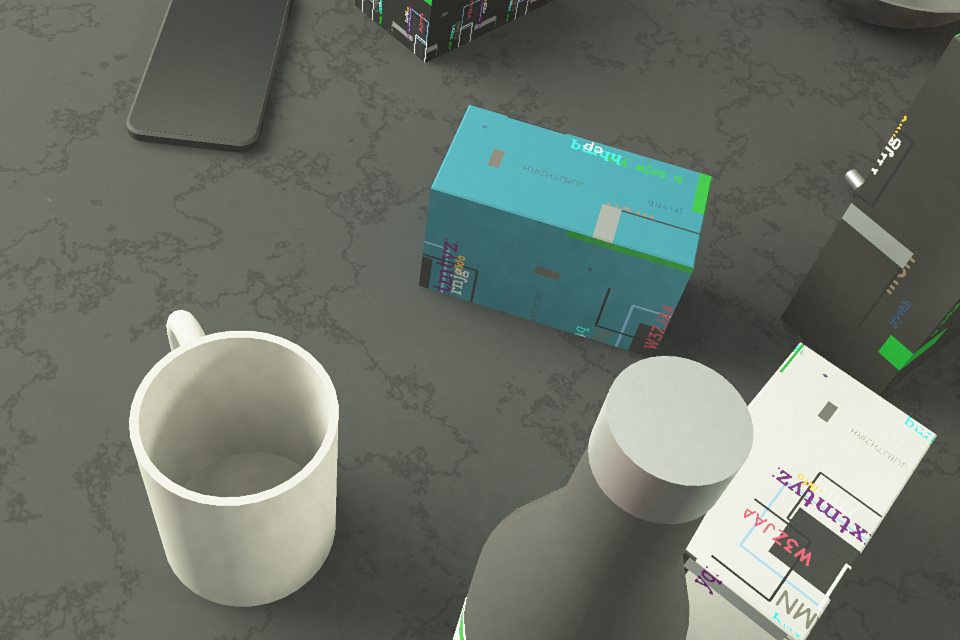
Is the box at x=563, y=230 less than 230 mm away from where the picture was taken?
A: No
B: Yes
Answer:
A
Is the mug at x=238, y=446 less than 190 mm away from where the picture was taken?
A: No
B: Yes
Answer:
A
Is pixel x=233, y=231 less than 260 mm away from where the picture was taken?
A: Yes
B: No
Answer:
B
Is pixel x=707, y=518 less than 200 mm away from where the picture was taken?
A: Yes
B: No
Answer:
B
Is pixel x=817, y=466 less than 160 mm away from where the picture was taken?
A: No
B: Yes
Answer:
A
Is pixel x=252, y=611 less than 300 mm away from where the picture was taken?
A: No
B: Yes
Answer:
A
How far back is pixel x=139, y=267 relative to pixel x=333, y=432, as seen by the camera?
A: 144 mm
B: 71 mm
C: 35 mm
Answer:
A
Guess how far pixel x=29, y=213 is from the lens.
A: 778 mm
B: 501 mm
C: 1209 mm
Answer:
B
